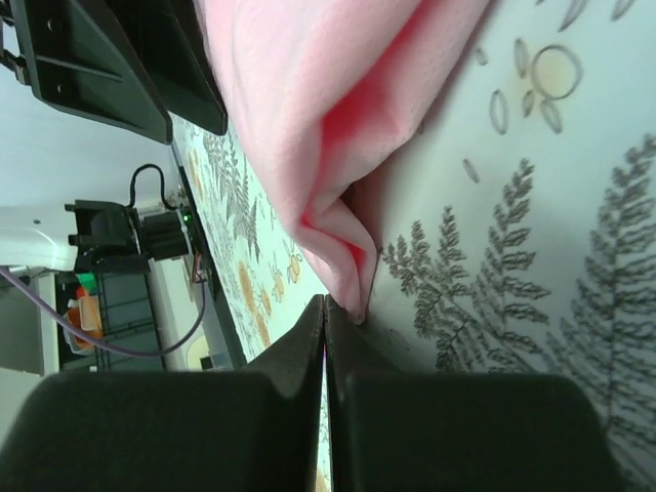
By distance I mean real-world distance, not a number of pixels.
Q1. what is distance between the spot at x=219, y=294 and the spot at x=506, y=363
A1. 0.431 metres.

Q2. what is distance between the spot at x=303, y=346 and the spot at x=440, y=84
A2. 0.062 metres.

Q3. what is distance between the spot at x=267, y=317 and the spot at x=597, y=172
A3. 0.232 metres.

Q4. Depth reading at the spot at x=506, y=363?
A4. 0.079 metres.

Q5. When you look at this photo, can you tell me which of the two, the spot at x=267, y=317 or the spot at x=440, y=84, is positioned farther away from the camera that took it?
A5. The spot at x=267, y=317.

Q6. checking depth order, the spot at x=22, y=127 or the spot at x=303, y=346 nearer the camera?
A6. The spot at x=303, y=346.

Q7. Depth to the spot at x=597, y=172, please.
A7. 0.055 metres.

